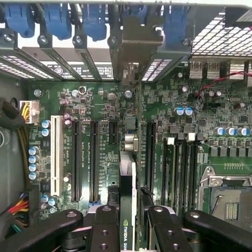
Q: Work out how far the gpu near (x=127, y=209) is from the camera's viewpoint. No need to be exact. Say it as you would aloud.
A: Thirteen centimetres
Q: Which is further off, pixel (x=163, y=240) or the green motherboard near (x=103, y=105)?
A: The green motherboard near (x=103, y=105)
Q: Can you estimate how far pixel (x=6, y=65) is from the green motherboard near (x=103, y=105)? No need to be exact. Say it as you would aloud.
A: Ten centimetres
